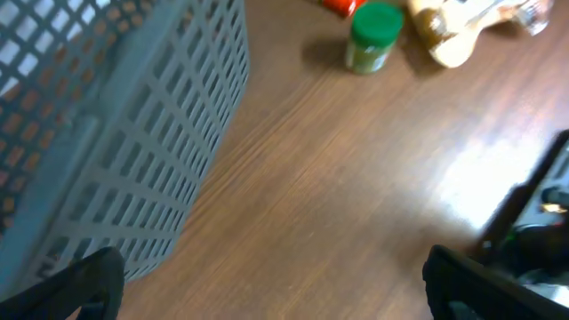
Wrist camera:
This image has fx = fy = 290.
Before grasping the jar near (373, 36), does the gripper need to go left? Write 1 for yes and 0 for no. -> 0
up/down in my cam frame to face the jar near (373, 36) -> Up
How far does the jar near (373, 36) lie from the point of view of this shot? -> 38.5cm
